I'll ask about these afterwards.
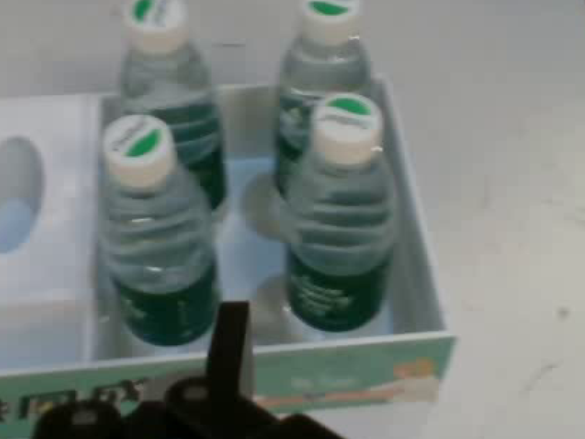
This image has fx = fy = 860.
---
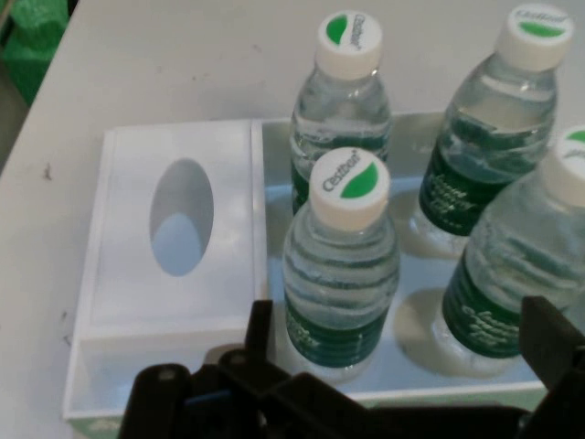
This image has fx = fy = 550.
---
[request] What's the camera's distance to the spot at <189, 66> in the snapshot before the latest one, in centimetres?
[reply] approximately 45.7 cm
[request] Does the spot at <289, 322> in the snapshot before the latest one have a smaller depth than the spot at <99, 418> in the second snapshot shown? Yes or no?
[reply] no
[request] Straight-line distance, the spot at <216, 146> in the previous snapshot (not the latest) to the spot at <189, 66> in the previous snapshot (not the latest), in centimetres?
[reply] approximately 6.5 cm
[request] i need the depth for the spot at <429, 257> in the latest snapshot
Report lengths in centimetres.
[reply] approximately 40.8 cm
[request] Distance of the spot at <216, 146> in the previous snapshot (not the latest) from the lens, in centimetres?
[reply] approximately 50.8 cm
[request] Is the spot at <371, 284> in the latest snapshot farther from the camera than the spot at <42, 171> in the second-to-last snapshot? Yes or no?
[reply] no
